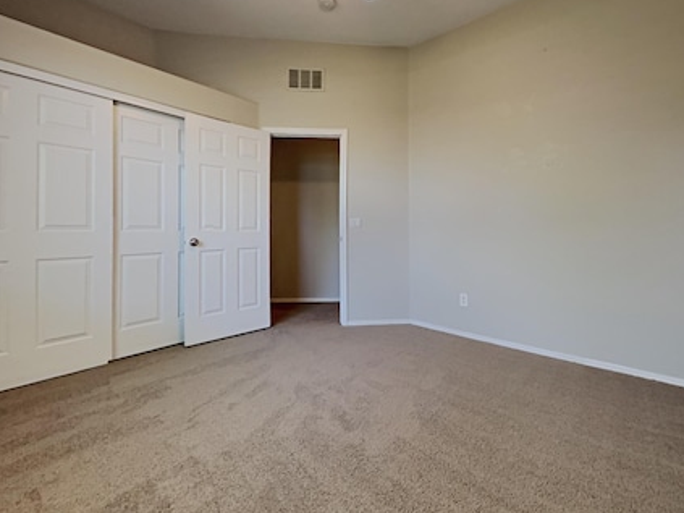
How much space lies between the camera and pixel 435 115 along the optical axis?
11.8 ft

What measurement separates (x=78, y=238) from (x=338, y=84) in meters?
2.59

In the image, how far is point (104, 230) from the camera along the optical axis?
301 centimetres

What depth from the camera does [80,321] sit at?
2.95m

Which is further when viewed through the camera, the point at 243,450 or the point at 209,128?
the point at 209,128

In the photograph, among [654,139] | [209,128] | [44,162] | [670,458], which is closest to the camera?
[670,458]

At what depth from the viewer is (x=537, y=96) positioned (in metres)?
2.82

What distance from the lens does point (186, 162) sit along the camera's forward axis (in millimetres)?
3346

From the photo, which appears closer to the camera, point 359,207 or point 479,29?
point 479,29

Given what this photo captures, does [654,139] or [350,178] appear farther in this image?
[350,178]

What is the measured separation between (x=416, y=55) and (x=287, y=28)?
1304 millimetres

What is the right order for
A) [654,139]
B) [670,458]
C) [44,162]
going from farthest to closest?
[44,162]
[654,139]
[670,458]

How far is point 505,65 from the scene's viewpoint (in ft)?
9.86

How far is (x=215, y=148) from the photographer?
138 inches

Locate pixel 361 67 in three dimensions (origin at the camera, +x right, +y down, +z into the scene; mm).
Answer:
(227, -1980, 3798)

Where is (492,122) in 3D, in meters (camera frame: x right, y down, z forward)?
(1.35, -1.20, 3.16)

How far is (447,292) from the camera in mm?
3665

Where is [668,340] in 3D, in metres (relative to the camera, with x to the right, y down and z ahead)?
(2.11, 0.53, 2.31)

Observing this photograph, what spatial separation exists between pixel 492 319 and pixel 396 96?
94.8 inches

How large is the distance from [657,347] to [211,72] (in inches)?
170

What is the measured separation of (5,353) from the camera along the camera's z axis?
266cm

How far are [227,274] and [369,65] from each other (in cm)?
251

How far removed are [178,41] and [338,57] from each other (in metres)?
1.53
